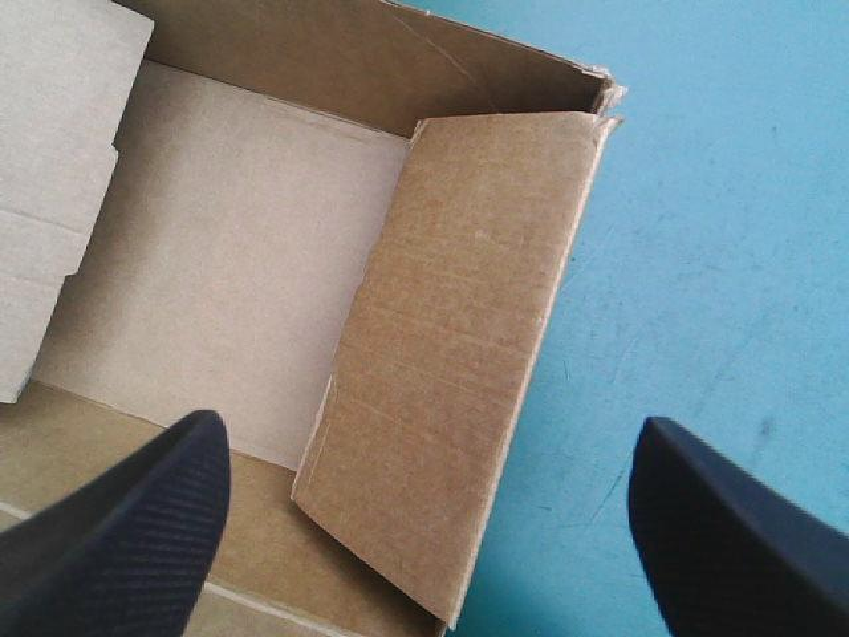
**Question:** The box at (337, 226) sideways from the fingers: how far?
(A) right: 0.046 m (B) left: 0.046 m
**Answer:** B

**Question:** Along the approach direction, how far is the box at (337, 226) past the fingertips?
(A) 2.108 m (B) 0.222 m (C) 0.996 m (D) 0.470 m
**Answer:** B

